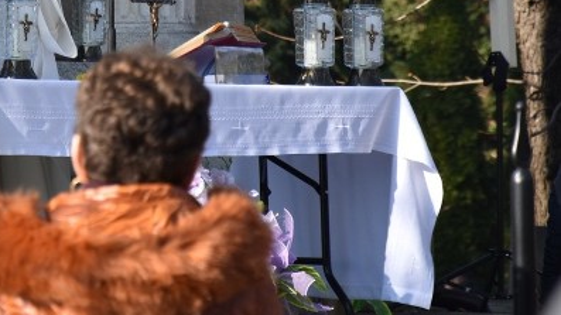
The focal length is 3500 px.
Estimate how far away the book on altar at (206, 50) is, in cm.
1392.4
